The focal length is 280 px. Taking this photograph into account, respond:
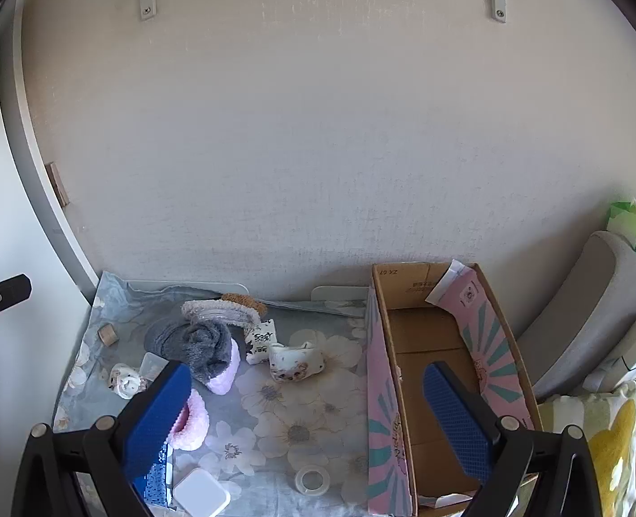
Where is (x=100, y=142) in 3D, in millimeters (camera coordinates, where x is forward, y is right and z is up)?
(254, -284, 163)

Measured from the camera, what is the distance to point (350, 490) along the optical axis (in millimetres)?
220

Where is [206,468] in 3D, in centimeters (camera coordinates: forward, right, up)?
(23.0, -12.8, -24.1)

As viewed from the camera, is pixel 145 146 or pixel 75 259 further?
pixel 75 259

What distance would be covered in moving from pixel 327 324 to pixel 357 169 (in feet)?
0.740

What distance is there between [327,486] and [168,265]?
1.266 ft

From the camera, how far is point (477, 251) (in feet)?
1.201

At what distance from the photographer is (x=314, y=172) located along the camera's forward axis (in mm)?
303

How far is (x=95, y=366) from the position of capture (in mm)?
310

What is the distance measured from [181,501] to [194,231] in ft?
1.151

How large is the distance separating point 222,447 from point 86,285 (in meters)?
0.387

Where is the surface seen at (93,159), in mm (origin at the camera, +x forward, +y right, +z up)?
(267, -308, 146)

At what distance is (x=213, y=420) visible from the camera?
11.00 inches

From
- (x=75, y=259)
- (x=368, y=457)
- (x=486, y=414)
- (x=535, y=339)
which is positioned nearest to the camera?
(x=486, y=414)

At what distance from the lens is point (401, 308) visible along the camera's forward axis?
412 millimetres

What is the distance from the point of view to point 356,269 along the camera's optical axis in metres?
0.391

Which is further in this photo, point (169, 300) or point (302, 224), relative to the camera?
point (169, 300)

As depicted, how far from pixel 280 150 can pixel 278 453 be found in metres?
0.343

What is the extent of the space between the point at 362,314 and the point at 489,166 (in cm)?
28.3

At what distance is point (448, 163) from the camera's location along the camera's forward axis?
28.8 centimetres

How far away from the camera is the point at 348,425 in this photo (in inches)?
11.16

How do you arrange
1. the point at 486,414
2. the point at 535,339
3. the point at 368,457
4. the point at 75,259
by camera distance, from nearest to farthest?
the point at 486,414, the point at 368,457, the point at 75,259, the point at 535,339
